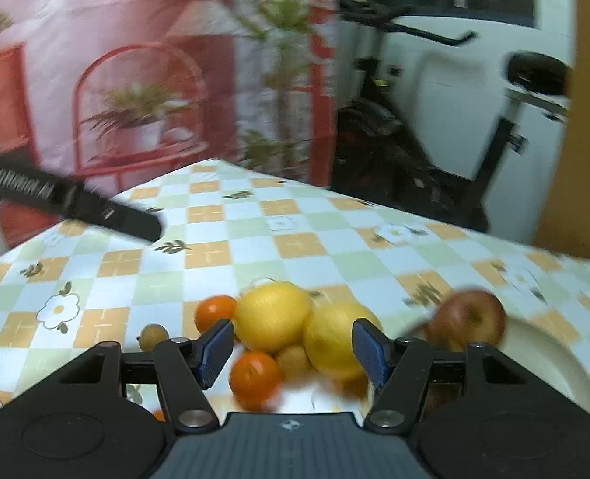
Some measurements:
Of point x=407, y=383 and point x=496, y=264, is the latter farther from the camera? Yes.
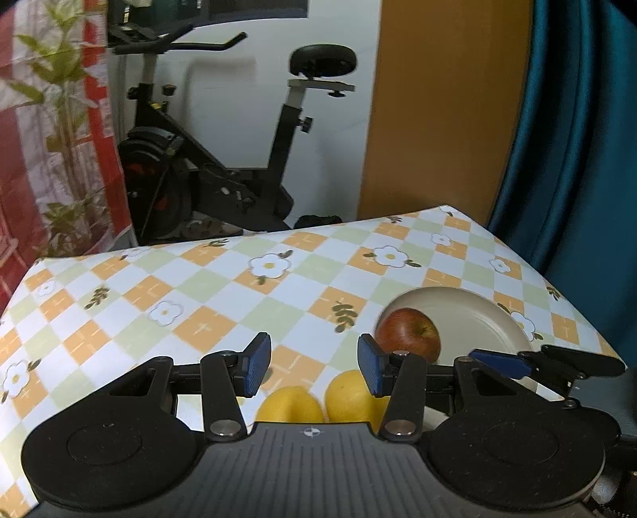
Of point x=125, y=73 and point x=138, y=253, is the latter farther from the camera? No.
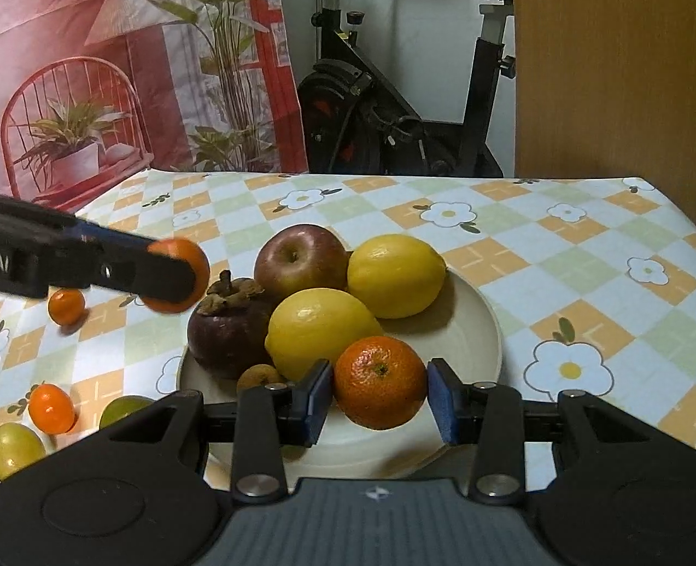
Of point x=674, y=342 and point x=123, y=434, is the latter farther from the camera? No.
